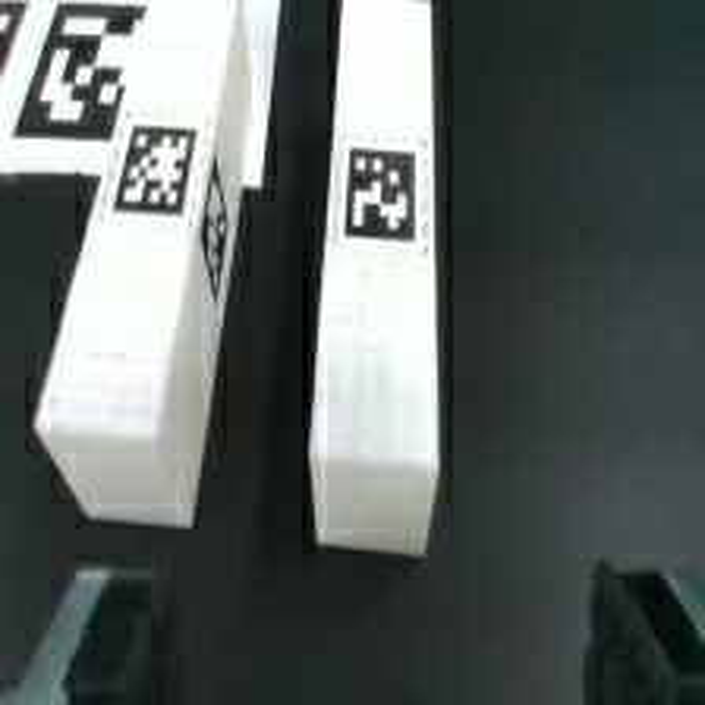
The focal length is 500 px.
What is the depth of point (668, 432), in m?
0.151
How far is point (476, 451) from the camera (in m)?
0.149
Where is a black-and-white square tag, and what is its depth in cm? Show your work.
Position in the image: (158, 162)
Endpoints: (124, 164), (186, 175)
Size in pixels = sqrt((186 - 124)**2 + (175 - 164)**2) = 63 px
Real size ~ 1.9 cm
Distance from the camera = focal length * real size / size in pixels = 500 * 1.9 / 63 = 15.1 cm
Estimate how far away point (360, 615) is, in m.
0.133
